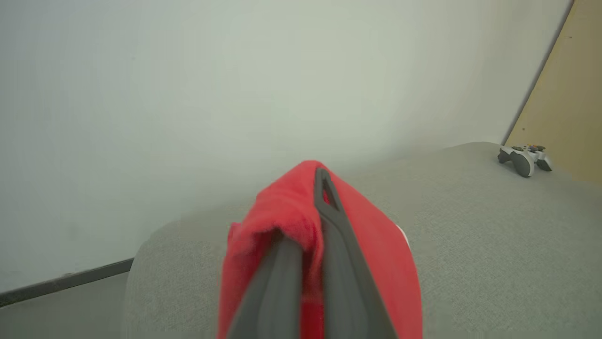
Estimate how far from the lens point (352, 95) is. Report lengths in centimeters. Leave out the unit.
65.6

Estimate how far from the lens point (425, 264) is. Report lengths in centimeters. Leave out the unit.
34.2

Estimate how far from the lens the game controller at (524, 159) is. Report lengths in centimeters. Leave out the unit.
54.7

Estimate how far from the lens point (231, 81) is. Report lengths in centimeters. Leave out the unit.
52.2

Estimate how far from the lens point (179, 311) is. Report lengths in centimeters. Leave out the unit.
28.1

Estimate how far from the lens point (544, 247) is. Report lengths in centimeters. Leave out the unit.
38.0

